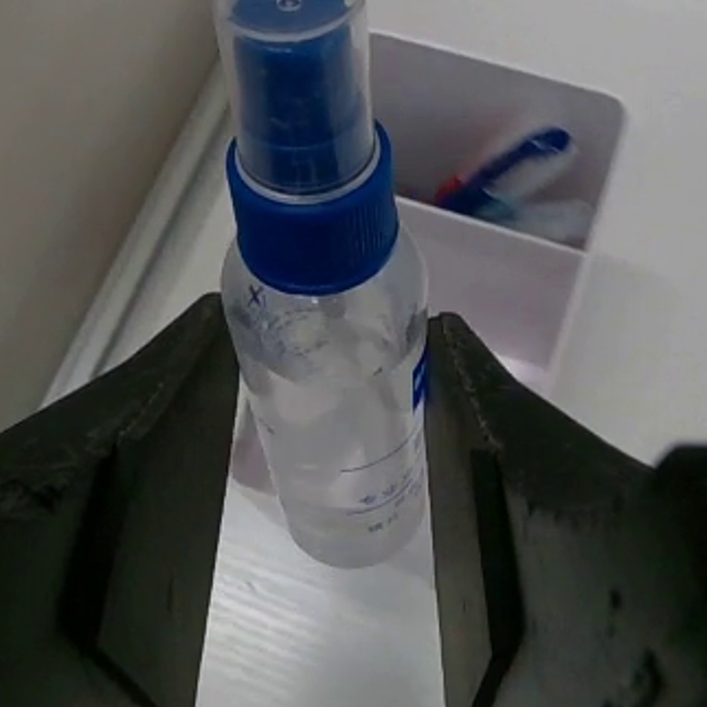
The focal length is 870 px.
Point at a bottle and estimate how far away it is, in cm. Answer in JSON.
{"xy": [323, 268], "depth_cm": 11.4}
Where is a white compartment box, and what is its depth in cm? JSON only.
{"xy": [444, 104], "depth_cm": 29.7}
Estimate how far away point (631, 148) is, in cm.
42.0
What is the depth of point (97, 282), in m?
0.44
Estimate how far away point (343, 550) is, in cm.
17.8
